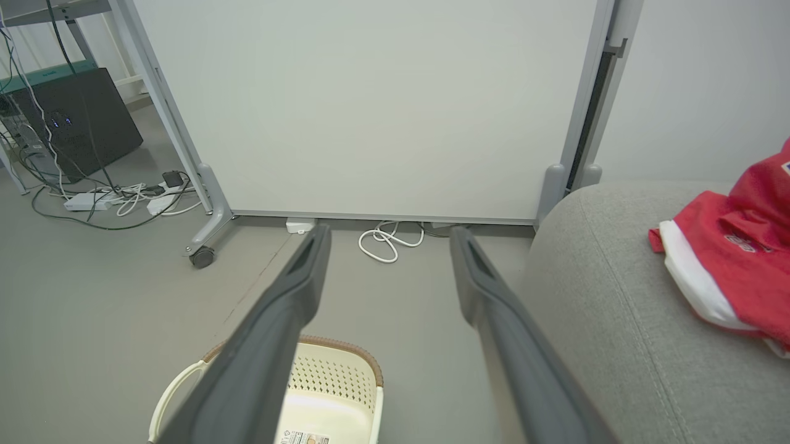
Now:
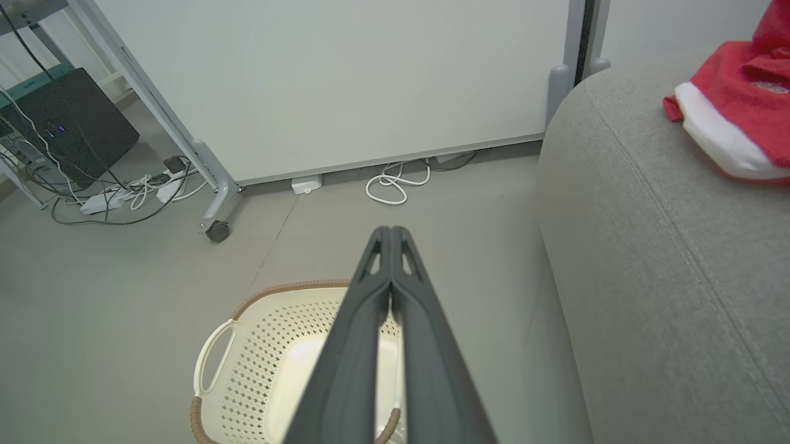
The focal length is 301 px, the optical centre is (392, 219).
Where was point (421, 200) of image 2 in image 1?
[412, 262]
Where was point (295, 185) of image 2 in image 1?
[289, 224]
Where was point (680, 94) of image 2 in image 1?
[664, 231]
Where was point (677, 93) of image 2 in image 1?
[661, 229]
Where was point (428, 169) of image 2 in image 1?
[422, 232]
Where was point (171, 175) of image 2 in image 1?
[167, 189]
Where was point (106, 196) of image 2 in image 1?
[95, 196]
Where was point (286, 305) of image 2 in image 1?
hidden
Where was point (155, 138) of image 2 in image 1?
[158, 147]
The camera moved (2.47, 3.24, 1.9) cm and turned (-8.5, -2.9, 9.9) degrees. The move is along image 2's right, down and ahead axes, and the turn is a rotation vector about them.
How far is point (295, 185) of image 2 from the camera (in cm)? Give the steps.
Match in image 1: (289, 224)
Lens distortion: small
With the camera's turn undone = (289, 224) rotated by (8.5, 2.9, -9.9) degrees = (304, 196)
Parallax in y = 196 − 185 = 11 px
Pixels from centre = 196 − 219 = -23 px
Depth = (focal length × move down − pixels from centre × move ahead) / parallax = (301 × 3.24 − (-23) × 1.9) / 11 = (975.24 − (-43.7)) / 11 = 1018.94 / 11 = 92.6 cm
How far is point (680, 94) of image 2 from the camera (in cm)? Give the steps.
Match in image 1: (664, 231)
Lens distortion: too large to triangulate
Depth by eye ≈ 24.6 cm
